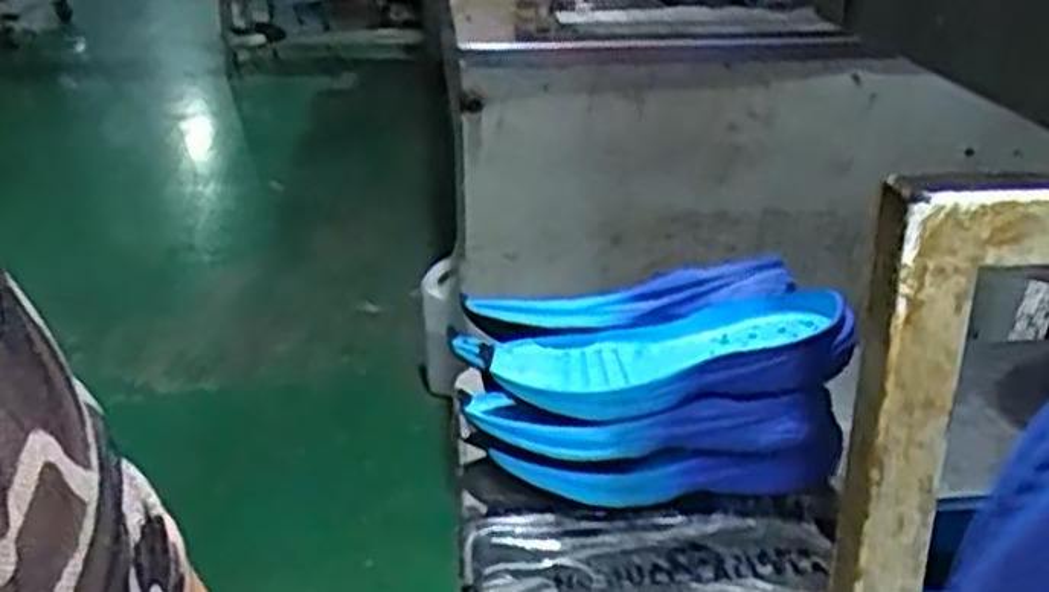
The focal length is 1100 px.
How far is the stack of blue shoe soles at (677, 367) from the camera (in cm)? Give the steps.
Opposite edges: (454, 386), (855, 349)
Physical size ≈ 28.5 cm
Size in pixels = √((855 − 454)² + (386 − 349)²) = 403 px
Distance = focal length × physical size / size in pixels = 1100 × 28.5 / 403 = 77.8 cm
